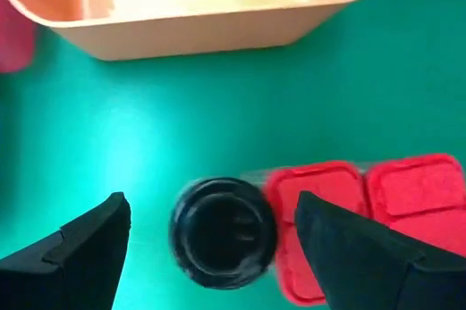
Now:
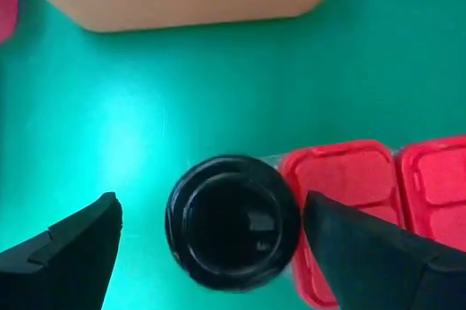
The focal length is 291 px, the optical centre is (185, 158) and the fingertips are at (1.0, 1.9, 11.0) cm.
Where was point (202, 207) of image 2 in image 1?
[200, 219]
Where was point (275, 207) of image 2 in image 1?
[258, 220]
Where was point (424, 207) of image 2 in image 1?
[386, 218]
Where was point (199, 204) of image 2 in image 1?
[198, 216]
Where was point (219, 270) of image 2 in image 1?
[212, 271]
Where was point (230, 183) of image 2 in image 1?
[223, 200]
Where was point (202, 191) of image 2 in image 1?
[199, 206]
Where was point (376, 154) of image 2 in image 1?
[345, 173]
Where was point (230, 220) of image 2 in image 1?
[222, 230]
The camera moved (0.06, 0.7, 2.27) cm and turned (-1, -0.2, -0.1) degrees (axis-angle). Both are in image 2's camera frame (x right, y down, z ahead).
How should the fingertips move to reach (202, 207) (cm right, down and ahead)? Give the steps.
Match in image 1: (200, 219)
Lens distortion: small
Without the rotation = (200, 219) rotated by (1, 0.2, 0.1) degrees = (201, 214)
Shift in y = 214 − 207 = 7 px, too small to triangulate
Depth ≈ 9.4 cm
Right of the camera = (x − centre x) × depth / focal length = (202 − 185) × 9.4 / 291 = 0.5 cm
Down from the camera = (y − centre y) × depth / focal length = (207 − 158) × 9.4 / 291 = 1.6 cm
Offset = (right, down, depth) − fingertips = (0.5, 1.6, 9.4) − (1.0, 1.9, 11.0) = (-0.5, -0.3, -1.6) cm
Between the fingers? yes
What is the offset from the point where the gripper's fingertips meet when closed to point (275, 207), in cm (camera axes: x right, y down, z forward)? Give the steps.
Match in image 1: (258, 220)
Lens distortion: small
Without the rotation = (258, 220) rotated by (1, 0.2, 0.1) degrees = (259, 215)
Shift in x = 259 − 275 = -16 px
Pixels from centre = 259 − 185 = 74 px
Depth = (focal length × move right − pixels from centre × move ahead) / shift = (291 × 0.06 − 74 × 2.27) / (-16) = (17.46 − 167.98) / (-16) = -150.52 / (-16) = 9.4 cm
Right of the camera = (x − centre x) × depth / focal length = (275 − 185) × 9.4 / 291 = 2.9 cm
Down from the camera = (y − centre y) × depth / focal length = (207 − 158) × 9.4 / 291 = 1.6 cm
Offset = (right, down, depth) − fingertips = (2.9, 1.6, 9.4) − (1.0, 1.9, 11.0) = (1.9, -0.3, -1.6) cm
Between the fingers? yes
